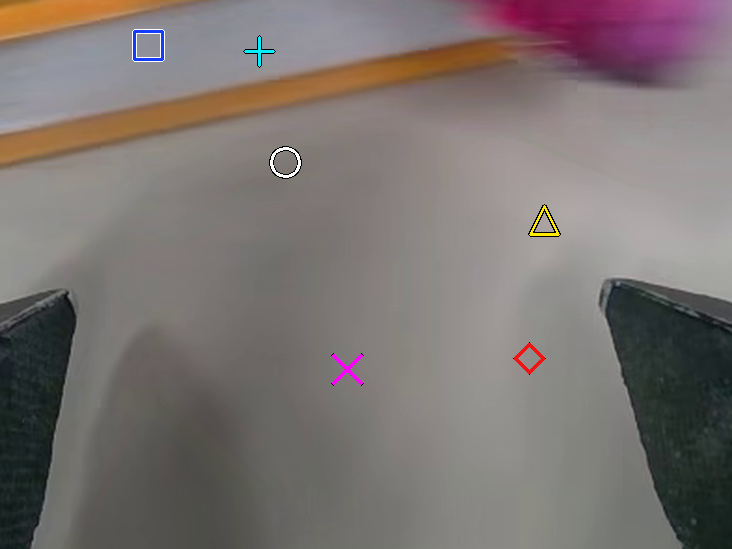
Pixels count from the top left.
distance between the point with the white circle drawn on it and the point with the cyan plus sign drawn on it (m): 0.020
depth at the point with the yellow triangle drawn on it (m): 0.120
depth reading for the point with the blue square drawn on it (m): 0.117
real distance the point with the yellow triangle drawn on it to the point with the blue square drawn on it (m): 0.071
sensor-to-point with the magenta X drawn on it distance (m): 0.109
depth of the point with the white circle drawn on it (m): 0.125
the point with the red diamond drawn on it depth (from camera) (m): 0.110
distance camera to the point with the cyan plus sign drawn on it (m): 0.123
